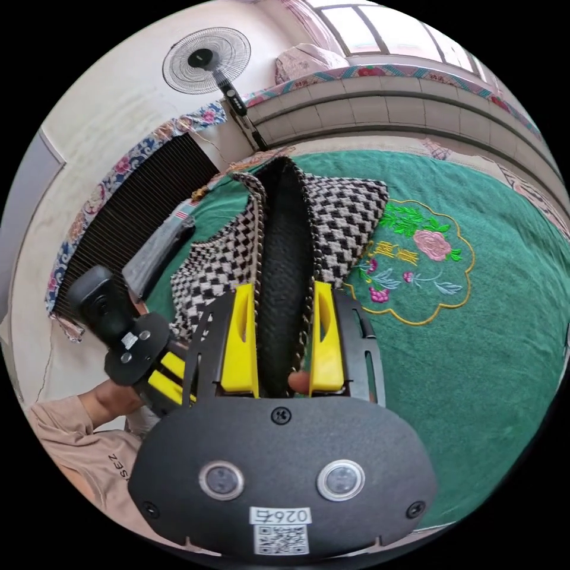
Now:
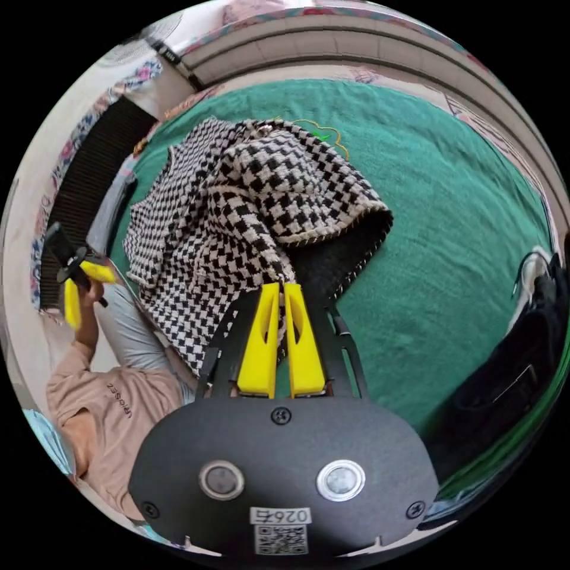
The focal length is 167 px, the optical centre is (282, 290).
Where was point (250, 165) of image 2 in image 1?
moved
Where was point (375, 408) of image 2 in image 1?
on the gripper
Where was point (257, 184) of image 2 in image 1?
moved
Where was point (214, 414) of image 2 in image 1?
on the gripper
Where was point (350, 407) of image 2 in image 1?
on the gripper
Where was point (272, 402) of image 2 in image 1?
on the gripper
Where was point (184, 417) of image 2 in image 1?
on the gripper
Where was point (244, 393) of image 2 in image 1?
on the gripper
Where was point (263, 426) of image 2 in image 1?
on the gripper
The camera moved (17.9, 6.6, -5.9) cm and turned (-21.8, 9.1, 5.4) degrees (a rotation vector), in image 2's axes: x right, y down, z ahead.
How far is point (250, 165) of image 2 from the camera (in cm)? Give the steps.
In image 1: it moved, so can't triangulate
Depth ≈ 16.0 cm
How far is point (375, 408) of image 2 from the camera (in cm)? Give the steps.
In image 1: it moves with the camera, so can't triangulate
Depth ≈ 4.4 cm
